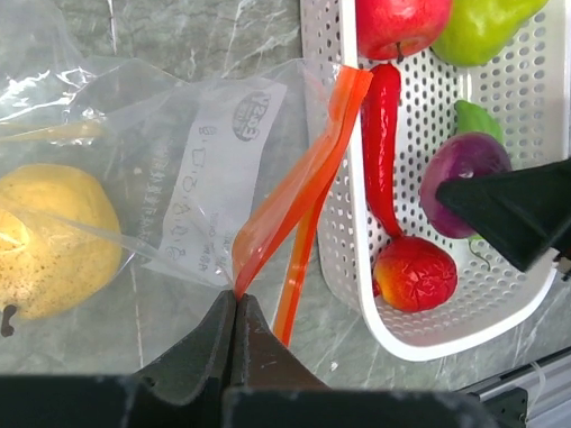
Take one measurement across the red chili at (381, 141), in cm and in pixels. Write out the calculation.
Physical size ≈ 13.5 cm
Opposite edges: (381, 64), (382, 226)
Size in pixels = √((382 − 381)² + (226 − 64)²) = 162 px
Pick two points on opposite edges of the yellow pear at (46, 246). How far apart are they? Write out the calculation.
Physical size ≈ 8.1 cm
Opposite edges: (13, 171), (73, 306)
Size in pixels = √((73 − 13)² + (306 − 171)²) = 148 px
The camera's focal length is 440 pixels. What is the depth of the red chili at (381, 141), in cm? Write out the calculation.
Distance = focal length × physical size ÷ size in pixels = 440 × 13.5 ÷ 162 = 36.7 cm
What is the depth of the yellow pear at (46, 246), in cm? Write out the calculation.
Distance = focal length × physical size ÷ size in pixels = 440 × 8.1 ÷ 148 = 24.1 cm
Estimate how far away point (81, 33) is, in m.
0.27
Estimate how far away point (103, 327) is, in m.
0.30
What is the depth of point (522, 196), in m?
0.26
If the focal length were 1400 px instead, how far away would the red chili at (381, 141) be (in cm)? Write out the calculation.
Distance = focal length × physical size ÷ size in pixels = 1400 × 13.5 ÷ 162 = 116.7 cm
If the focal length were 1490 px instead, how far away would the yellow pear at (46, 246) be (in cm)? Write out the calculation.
Distance = focal length × physical size ÷ size in pixels = 1490 × 8.1 ÷ 148 = 81.5 cm
